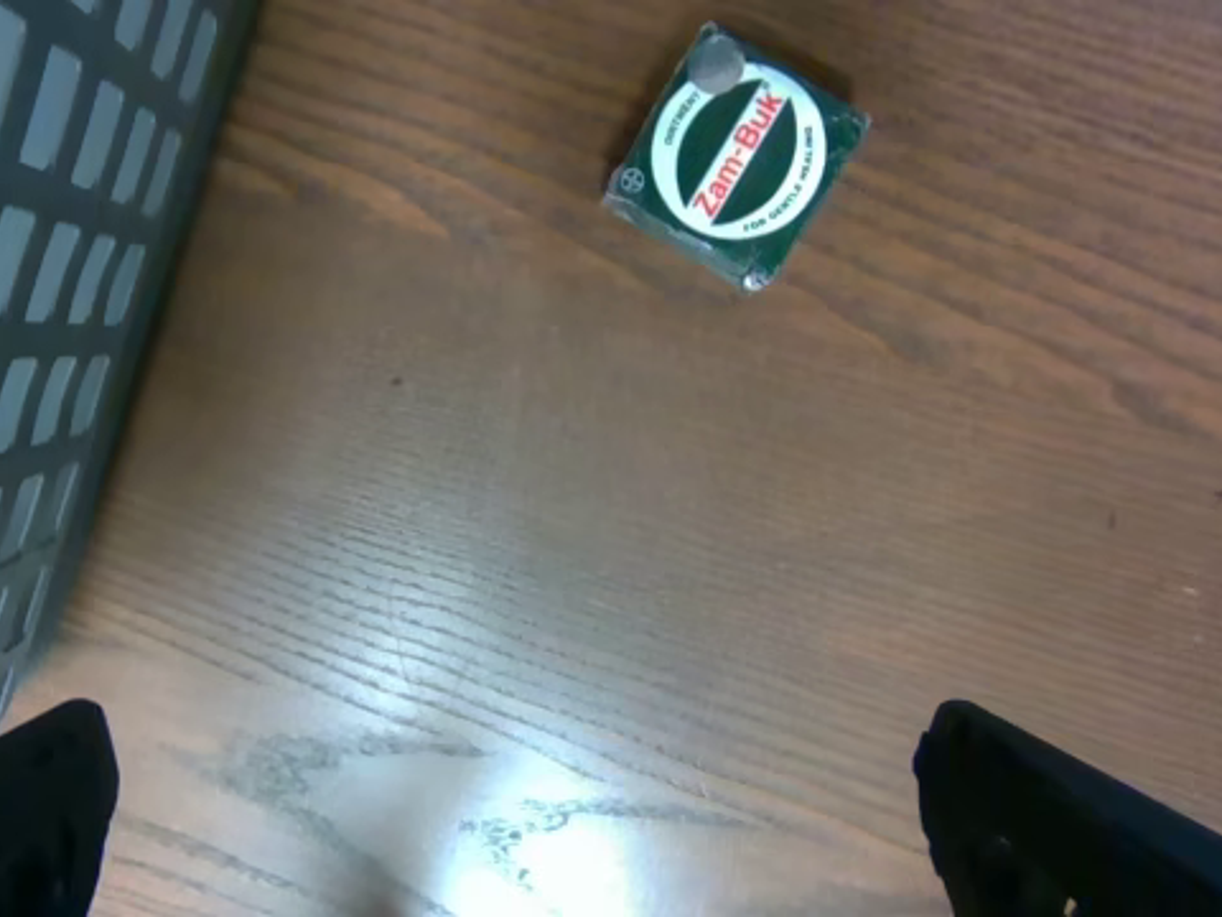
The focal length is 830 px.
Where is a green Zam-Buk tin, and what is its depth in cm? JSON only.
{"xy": [747, 141], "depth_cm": 26.3}
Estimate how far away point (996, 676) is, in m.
0.302
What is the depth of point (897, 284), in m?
0.291
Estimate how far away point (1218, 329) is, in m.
0.286
